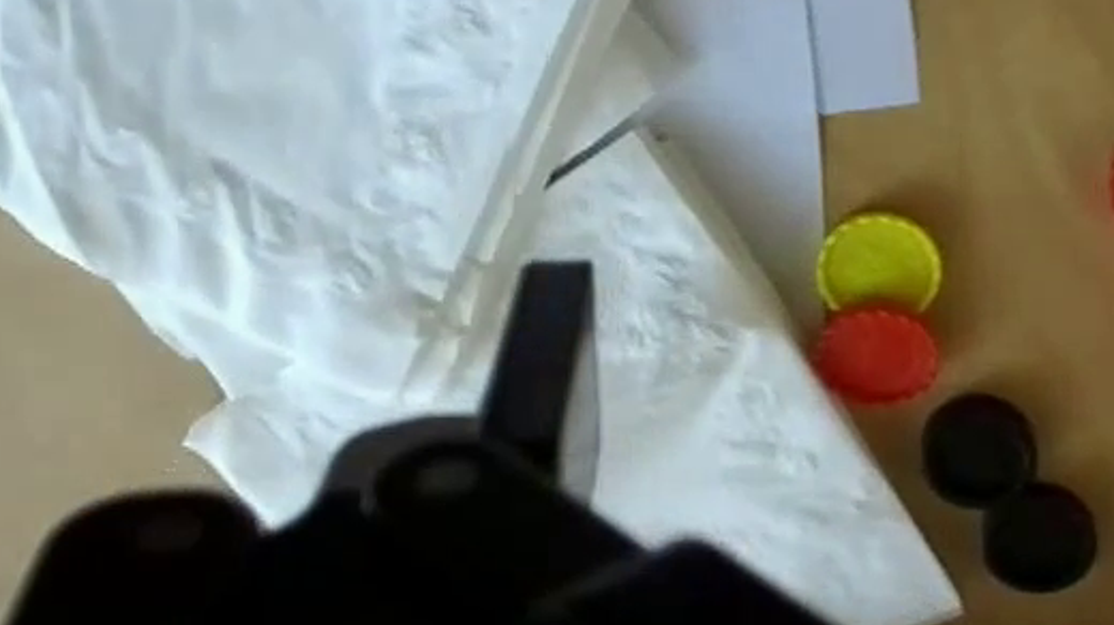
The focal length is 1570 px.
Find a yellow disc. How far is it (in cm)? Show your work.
Location: (877, 262)
Edges: (819, 262), (941, 262)
Apparent size = 941 − 819 = 122 px
Physical size ≈ 3.1 cm
Depth = focal length × physical size ÷ apparent size = 1570 × 3.1 ÷ 122 = 39.9 cm
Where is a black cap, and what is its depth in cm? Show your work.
Location: (982, 433)
Edges: (979, 394), (979, 508)
Apparent size = 508 − 394 = 114 px
Physical size ≈ 3.2 cm
Depth = focal length × physical size ÷ apparent size = 1570 × 3.2 ÷ 114 = 44.1 cm
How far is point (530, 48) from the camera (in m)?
0.371
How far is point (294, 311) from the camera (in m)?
0.399
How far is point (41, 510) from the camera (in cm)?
46.3
